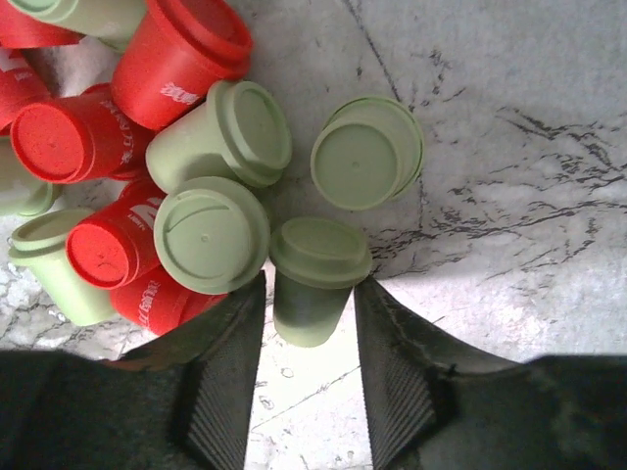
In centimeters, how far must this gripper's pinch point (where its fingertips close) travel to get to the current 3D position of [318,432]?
8.6

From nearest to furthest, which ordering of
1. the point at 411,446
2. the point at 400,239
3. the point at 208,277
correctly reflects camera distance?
the point at 411,446 < the point at 208,277 < the point at 400,239

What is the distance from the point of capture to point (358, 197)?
104mm

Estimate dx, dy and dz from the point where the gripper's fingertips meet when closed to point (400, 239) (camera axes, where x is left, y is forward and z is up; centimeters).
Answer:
(-3.8, 0.0, 1.7)

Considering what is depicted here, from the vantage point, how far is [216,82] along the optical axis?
116mm

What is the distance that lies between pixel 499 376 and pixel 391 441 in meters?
0.050

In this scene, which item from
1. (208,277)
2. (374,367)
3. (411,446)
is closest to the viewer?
(411,446)

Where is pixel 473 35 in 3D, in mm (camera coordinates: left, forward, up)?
(-51, 123, 65)

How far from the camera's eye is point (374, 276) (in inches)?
6.13

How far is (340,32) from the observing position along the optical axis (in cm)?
13.0

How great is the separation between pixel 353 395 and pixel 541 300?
0.090 meters

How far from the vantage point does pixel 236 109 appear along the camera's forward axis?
114 millimetres

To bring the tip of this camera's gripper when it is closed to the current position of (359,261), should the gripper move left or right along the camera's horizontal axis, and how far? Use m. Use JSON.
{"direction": "right", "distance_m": 0.020}

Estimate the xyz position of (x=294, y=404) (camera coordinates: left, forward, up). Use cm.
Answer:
(1.0, 18.4, -8.0)

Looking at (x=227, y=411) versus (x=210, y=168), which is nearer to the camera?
(x=227, y=411)

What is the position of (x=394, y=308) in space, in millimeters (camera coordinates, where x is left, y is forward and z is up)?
(-21, 103, -19)

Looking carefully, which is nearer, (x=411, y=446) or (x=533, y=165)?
(x=411, y=446)

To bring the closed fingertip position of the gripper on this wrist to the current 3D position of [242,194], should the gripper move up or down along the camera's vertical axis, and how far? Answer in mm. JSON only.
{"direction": "up", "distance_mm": 31}

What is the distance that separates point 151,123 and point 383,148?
0.079m

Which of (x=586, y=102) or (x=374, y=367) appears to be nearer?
(x=374, y=367)

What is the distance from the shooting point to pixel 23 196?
151 millimetres

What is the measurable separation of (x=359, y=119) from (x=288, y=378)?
12.9cm

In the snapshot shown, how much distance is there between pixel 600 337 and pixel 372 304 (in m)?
0.104

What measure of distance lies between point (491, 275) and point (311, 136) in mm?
87

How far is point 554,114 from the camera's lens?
0.126 m

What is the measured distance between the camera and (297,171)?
14.8 centimetres

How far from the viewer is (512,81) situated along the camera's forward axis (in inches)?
4.94
